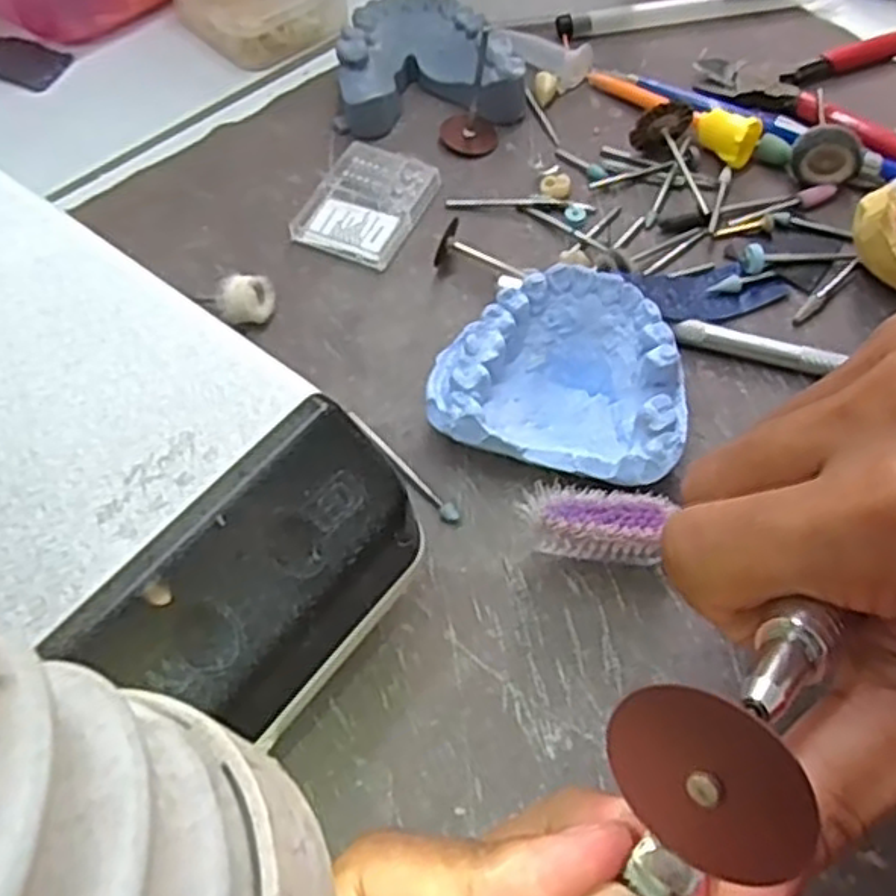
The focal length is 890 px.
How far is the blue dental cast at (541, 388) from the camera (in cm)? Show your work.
Opposite edges: (426, 382), (685, 382)
Physical span ≈ 7.4 cm
Span in pixels = 685 - 426 = 259 px
Distance = focal length · physical span / span in pixels = 890 · 7.4 / 259 = 25.4 cm
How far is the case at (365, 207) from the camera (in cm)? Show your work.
Opposite edges: (401, 153), (332, 255)
Physical span ≈ 4.1 cm
Span in pixels = √((401 - 332)² + (255 - 153)²) = 123 px
Distance = focal length · physical span / span in pixels = 890 · 4.1 / 123 = 29.7 cm
